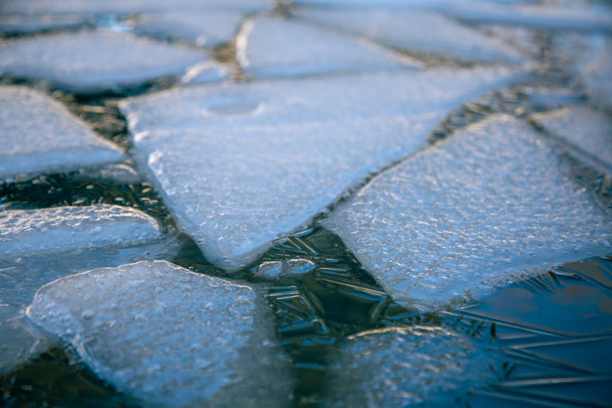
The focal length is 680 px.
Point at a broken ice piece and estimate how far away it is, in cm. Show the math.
Pixel: (283, 147)
Endpoints: (157, 181), (515, 77)
Apparent size = sqrt((515 - 157)^2 + (181 - 77)^2) = 373 px
Actual size: about 45.0 cm
Distance = focal length * actual size / apparent size = 680 * 45.0 / 373 = 82.0 cm
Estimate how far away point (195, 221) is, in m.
0.696
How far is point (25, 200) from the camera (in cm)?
71.9
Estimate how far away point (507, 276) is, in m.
0.648
